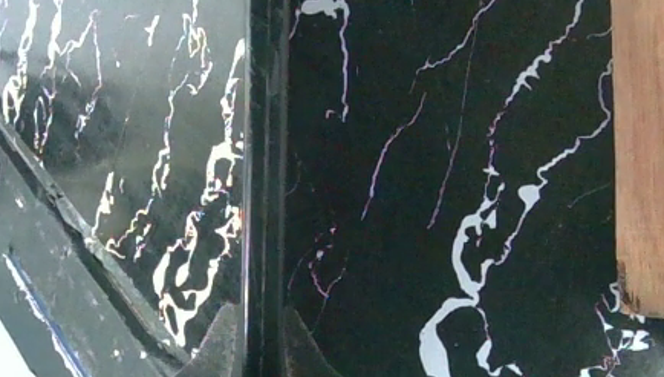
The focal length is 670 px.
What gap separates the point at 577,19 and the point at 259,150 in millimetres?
151

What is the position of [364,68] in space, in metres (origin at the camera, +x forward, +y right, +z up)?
(0.258, 0.012, 0.045)

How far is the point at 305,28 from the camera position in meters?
0.276

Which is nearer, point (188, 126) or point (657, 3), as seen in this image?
point (657, 3)

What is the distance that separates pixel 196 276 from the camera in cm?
33.2

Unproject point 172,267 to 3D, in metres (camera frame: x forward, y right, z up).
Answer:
(0.345, -0.085, -0.042)

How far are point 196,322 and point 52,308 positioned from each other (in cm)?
16.2

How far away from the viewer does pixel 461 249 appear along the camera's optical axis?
23.6 centimetres

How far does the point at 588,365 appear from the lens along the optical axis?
211mm

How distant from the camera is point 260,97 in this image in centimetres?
9.0

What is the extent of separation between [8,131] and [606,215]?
0.408 meters

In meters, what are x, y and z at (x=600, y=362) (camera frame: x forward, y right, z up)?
(0.208, 0.082, -0.054)

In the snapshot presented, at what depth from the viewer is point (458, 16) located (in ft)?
0.762

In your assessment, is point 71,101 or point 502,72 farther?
point 71,101

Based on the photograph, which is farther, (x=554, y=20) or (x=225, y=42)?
(x=225, y=42)

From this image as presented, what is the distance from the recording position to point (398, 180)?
9.90 inches

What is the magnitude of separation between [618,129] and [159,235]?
23.8 centimetres

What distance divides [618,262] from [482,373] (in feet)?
0.220

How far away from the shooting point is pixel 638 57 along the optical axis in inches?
7.30

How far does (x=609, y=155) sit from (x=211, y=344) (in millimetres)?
140

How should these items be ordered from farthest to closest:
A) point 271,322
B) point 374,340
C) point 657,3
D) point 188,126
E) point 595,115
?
point 188,126, point 374,340, point 595,115, point 657,3, point 271,322

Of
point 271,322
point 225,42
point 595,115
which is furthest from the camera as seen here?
point 225,42

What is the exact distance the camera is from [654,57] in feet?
0.601
